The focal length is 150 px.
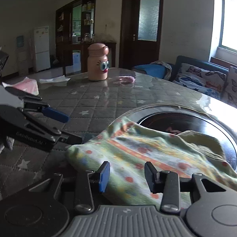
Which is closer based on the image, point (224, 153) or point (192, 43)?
point (224, 153)

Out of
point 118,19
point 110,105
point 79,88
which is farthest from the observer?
point 118,19

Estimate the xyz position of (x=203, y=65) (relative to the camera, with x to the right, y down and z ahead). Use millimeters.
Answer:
(1040, -678, 1524)

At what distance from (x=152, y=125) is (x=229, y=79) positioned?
1.580 m

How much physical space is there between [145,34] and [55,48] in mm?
3299

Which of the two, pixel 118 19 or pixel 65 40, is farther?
pixel 65 40

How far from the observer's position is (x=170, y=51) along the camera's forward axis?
6.218ft

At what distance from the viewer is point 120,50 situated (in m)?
2.586

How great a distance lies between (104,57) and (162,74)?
1243mm

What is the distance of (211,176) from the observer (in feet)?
0.549

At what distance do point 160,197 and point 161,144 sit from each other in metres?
0.099

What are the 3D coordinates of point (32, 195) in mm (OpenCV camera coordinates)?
(-42, 36, 55)

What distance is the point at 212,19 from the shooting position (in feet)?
4.226

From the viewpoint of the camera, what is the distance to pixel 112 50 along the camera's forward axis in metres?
2.699

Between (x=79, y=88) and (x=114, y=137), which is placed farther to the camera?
(x=79, y=88)

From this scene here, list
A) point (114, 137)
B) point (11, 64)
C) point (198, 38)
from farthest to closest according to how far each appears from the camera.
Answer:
point (11, 64) > point (198, 38) > point (114, 137)

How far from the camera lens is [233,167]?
0.195 meters

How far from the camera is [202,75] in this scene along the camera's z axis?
1.480 meters

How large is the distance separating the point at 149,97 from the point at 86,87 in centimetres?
22.6

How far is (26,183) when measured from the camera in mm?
169

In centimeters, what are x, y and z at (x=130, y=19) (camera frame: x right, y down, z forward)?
(20.2, -190.4, 237.5)

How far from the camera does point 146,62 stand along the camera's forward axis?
8.285 feet

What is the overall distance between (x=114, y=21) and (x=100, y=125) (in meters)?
2.829
